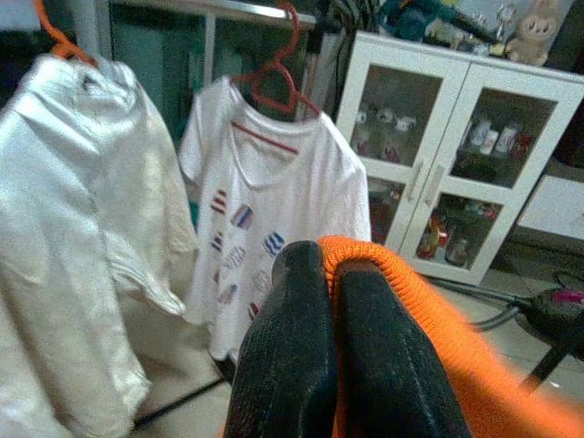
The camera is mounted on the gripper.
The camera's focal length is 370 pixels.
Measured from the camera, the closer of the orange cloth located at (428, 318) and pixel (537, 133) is the orange cloth located at (428, 318).
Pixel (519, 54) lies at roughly 1.23 metres from the camera.
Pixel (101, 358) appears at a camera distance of 0.42 metres.
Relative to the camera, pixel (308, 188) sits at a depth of 0.54 metres.
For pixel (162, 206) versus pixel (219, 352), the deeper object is pixel (219, 352).
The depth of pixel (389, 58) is 1.08 metres.
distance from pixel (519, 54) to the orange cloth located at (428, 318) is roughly 1.47 metres
